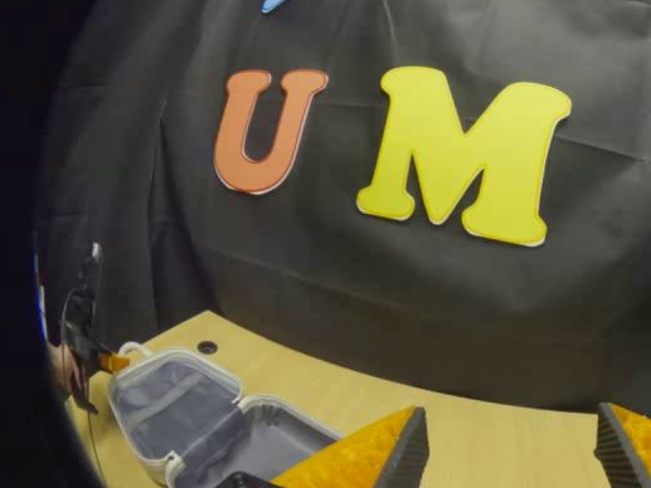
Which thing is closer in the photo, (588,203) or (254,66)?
(588,203)

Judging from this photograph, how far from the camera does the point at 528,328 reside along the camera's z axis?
0.700 m

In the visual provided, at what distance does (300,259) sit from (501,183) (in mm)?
459

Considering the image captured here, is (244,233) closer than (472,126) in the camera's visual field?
No

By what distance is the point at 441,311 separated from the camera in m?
0.774

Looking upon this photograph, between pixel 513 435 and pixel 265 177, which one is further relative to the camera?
pixel 265 177

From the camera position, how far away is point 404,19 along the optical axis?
29.72 inches

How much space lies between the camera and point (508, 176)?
2.228 feet

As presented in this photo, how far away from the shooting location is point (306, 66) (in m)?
0.845

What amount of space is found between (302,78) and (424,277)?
0.552 meters

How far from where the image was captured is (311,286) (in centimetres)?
90.8

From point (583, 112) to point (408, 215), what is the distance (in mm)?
399

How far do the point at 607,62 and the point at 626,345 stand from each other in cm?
65.1

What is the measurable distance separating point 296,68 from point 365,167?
1.018 ft

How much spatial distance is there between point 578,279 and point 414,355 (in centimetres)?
38.4

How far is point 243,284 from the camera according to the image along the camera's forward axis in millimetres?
994

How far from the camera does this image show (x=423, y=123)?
74.9 cm

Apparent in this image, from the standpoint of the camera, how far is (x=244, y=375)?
82.6 cm

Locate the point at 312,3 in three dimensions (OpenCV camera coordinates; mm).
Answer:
(-99, -616, 816)

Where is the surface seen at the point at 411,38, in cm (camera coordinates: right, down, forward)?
(13.1, -48.5, 75.9)

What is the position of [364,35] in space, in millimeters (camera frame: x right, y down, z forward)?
(36, -506, 800)
